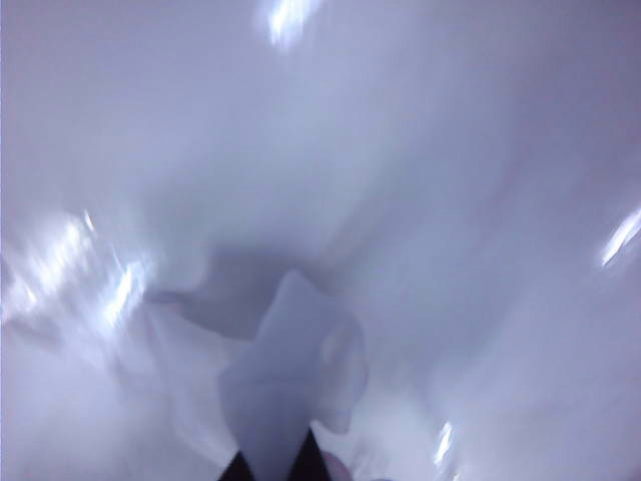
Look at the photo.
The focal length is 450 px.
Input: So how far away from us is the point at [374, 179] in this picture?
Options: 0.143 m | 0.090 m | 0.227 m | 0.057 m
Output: 0.143 m
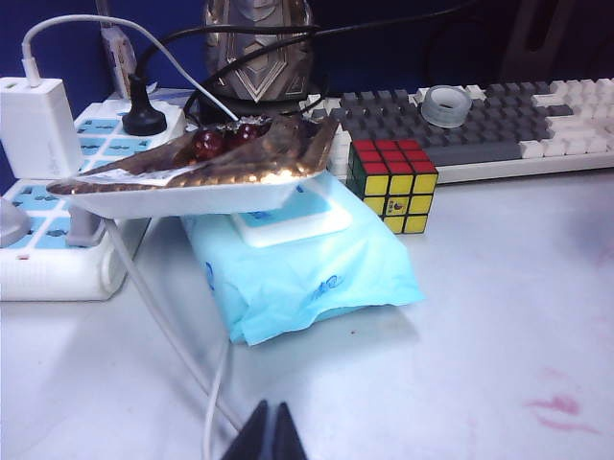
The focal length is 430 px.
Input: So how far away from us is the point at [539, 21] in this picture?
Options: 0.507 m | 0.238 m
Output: 0.507 m
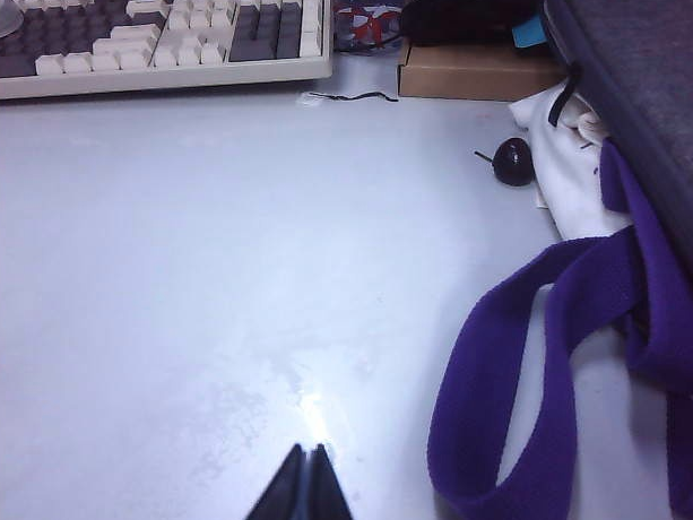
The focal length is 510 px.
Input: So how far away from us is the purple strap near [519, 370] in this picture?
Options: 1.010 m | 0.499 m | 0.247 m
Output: 0.247 m
